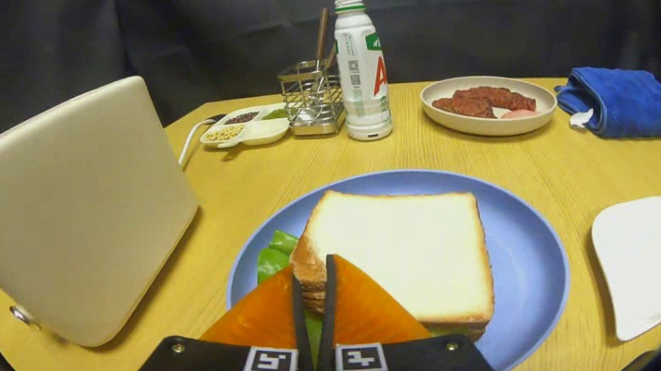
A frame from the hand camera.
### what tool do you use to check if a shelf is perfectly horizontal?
a spirit level

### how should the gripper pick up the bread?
squeeze it gently by the sides so it doesn't get crushed or fall apart.

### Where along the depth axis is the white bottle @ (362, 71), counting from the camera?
Roughly 34.9cm from the viewpoint.

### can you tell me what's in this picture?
a gripper with orange fingers is over a plate with bread and green leaves on a wooden table, with a bottle, a wire basket, a blue towel and some other dishes around it.

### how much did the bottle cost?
i can't tell the price of the bottle from a photo.

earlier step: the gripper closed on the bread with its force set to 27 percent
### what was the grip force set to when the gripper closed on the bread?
it was set to 27 percent.

